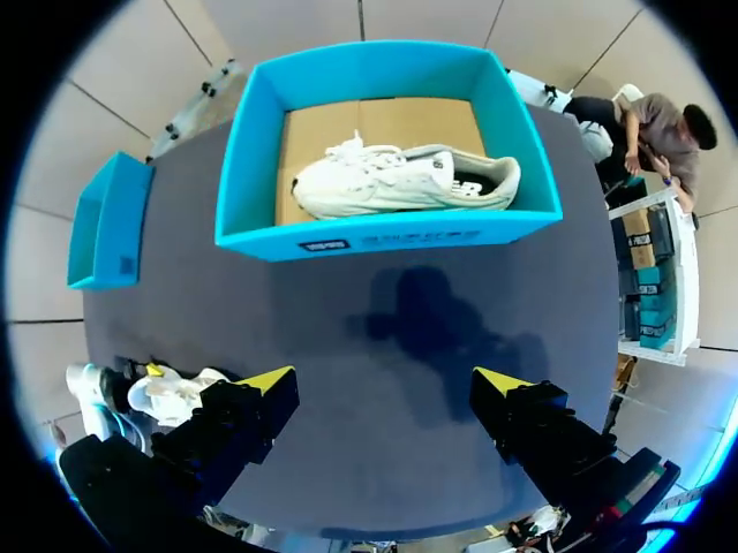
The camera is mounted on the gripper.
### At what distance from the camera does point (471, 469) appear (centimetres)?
About 32.8 cm from the camera.

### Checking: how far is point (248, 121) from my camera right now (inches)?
I'd estimate 9.2 in.

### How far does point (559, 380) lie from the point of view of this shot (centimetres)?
The depth is 33.7 cm.

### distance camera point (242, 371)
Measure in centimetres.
I'd say 33.6 cm.

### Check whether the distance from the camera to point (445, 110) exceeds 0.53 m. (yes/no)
no

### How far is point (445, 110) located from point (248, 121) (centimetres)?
The distance is about 33.2 cm.

